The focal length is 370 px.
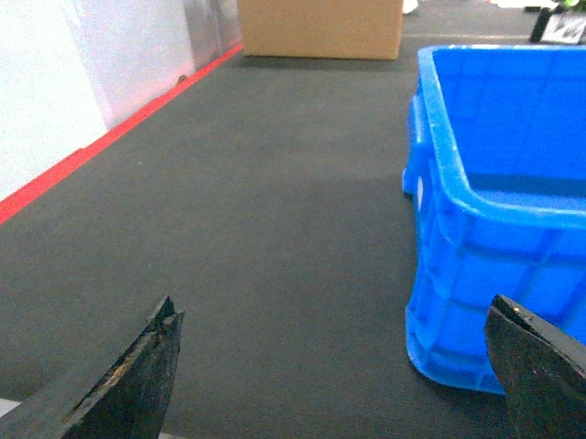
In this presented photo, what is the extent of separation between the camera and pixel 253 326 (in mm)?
337

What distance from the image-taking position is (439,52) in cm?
41.2

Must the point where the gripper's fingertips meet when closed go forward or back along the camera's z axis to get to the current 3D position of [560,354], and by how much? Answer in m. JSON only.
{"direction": "back", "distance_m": 0.024}

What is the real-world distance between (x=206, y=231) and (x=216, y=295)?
0.351 feet

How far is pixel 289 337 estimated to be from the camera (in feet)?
1.07

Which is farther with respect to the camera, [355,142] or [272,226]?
[355,142]

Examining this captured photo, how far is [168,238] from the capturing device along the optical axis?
441mm

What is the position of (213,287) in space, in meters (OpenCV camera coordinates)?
(-0.089, 0.061, 0.375)

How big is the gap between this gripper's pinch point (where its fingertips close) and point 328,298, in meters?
0.26

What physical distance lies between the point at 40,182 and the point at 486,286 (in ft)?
2.10

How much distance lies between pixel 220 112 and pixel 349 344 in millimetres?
603

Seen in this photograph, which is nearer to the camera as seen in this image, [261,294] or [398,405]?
[398,405]

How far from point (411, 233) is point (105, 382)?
15.47 inches

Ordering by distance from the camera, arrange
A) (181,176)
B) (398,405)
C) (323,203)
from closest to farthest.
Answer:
1. (398,405)
2. (323,203)
3. (181,176)

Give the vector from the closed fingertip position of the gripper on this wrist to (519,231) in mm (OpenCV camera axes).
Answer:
(100, -21, 83)

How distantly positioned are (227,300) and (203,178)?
249 millimetres

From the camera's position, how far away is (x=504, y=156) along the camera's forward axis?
479 millimetres

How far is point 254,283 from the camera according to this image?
376 mm

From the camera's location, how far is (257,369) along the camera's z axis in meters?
0.30

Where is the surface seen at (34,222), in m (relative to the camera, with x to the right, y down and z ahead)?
(-0.347, -0.007, 0.476)

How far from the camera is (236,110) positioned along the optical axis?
0.78 meters

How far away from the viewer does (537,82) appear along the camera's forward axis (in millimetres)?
419

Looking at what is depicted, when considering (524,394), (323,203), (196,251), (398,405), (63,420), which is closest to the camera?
(63,420)

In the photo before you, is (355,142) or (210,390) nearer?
(210,390)

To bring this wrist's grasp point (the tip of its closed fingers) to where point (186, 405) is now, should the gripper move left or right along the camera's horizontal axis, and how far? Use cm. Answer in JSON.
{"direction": "left", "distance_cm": 9.8}

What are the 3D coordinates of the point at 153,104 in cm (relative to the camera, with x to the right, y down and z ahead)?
(-34.1, -28.5, 84.7)

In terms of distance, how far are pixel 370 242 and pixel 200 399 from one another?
235mm
